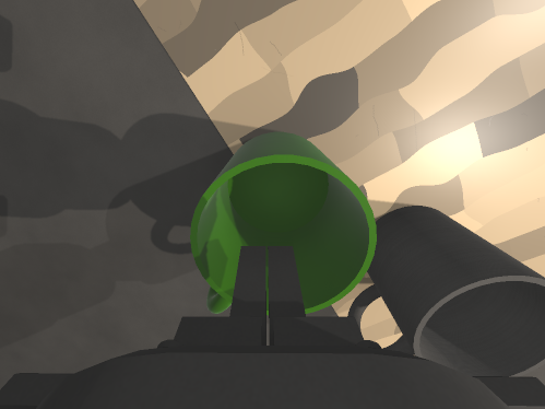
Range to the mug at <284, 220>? 18.9 centimetres
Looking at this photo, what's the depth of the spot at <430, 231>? 15.6 centimetres
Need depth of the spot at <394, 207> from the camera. 18.9 centimetres
